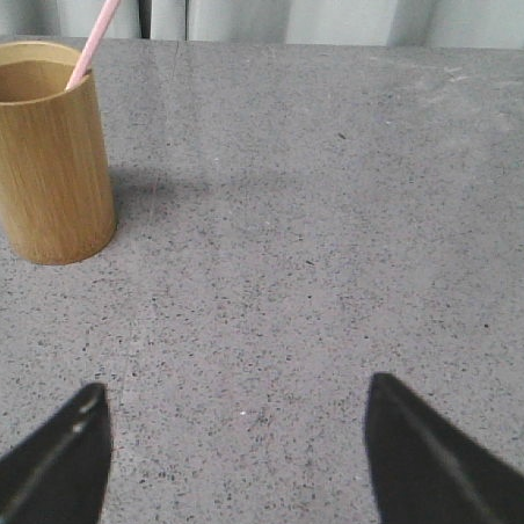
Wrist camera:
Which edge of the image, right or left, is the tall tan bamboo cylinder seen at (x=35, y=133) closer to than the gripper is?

Left

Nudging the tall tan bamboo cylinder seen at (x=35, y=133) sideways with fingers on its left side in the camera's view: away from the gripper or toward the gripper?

Toward the gripper

